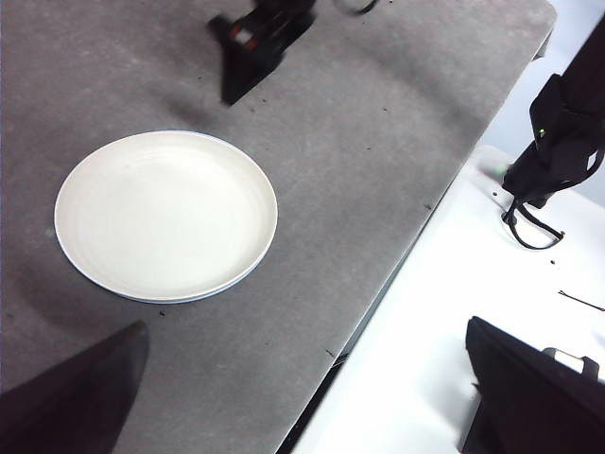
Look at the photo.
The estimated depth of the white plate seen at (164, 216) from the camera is 439 mm.
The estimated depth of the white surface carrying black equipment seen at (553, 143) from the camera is 450 mm.
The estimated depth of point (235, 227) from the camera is 445 mm.
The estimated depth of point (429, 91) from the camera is 632 mm.
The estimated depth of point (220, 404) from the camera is 363 mm.
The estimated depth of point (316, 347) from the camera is 403 mm.
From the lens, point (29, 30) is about 542 mm away.
